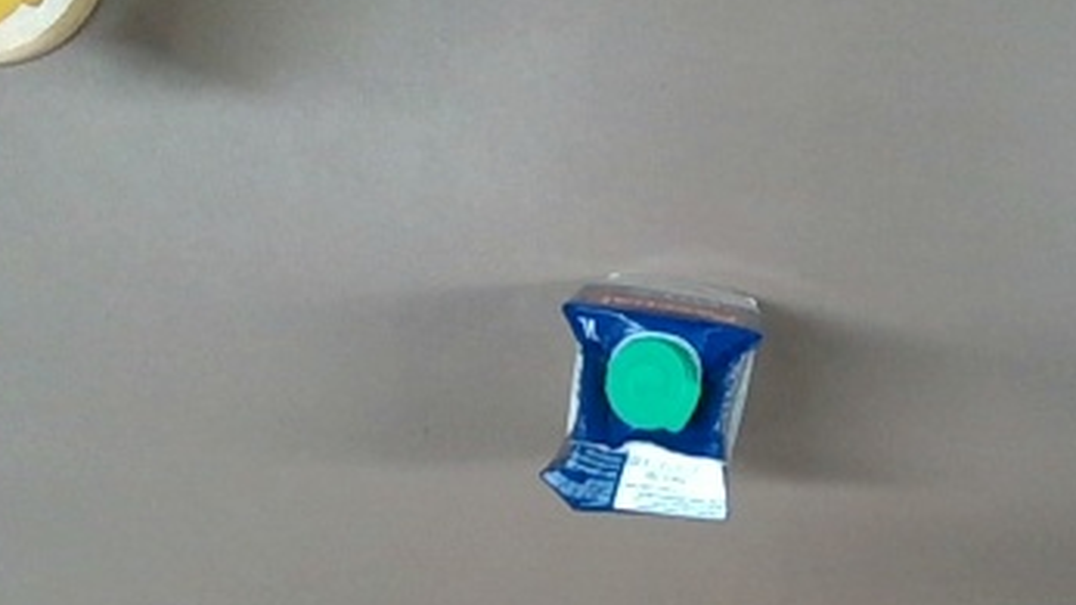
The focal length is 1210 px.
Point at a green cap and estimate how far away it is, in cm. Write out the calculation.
Position in the image: (652, 367)
Edges: (606, 381), (702, 381)
Size in pixels = 702 - 606 = 96 px
True size ≈ 3.2 cm
Depth = focal length * true size / size in pixels = 1210 * 3.2 / 96 = 40.3 cm
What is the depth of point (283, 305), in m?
0.61
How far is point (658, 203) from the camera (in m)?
0.60
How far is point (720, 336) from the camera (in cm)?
41.8
